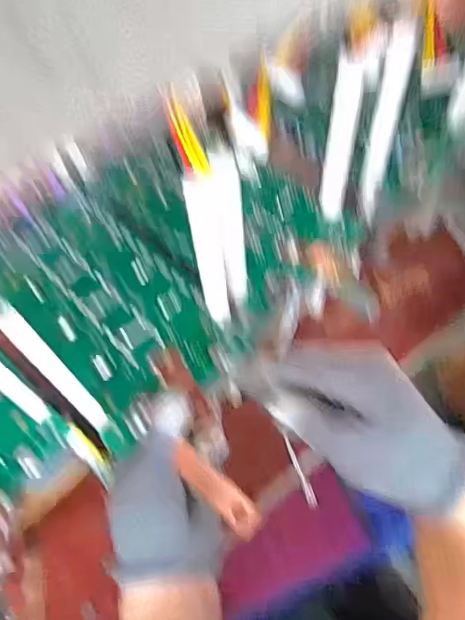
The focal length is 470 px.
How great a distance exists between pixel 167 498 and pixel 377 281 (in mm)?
350

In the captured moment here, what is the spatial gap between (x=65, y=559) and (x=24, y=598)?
0.043 metres

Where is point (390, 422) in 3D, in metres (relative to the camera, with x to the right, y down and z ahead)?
(0.085, 0.061, 0.246)

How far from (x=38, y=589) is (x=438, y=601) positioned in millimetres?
341

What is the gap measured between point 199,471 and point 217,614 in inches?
3.39

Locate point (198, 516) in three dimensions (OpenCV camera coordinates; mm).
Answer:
(-22, 133, 297)

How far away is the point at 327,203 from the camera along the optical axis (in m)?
0.409

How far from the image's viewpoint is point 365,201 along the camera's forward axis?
0.467 metres

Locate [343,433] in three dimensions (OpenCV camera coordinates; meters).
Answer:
(0.061, 0.068, 0.253)

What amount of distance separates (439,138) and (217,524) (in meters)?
0.429

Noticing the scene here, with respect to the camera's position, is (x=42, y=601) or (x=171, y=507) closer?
(x=171, y=507)

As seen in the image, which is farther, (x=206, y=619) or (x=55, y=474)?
(x=55, y=474)

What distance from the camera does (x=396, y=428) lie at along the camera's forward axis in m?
0.244

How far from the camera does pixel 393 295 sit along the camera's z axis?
530 millimetres

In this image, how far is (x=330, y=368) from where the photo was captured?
0.264 meters

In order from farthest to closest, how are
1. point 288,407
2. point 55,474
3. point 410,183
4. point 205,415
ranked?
point 410,183
point 55,474
point 205,415
point 288,407

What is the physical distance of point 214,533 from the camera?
0.976 ft

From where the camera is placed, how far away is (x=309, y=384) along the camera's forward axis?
26.3 cm

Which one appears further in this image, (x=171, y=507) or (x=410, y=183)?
(x=410, y=183)

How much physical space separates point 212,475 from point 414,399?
14.1 cm

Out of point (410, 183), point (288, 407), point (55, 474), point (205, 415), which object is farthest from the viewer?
point (410, 183)

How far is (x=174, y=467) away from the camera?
0.989 feet

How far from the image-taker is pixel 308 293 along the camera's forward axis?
54.0 cm
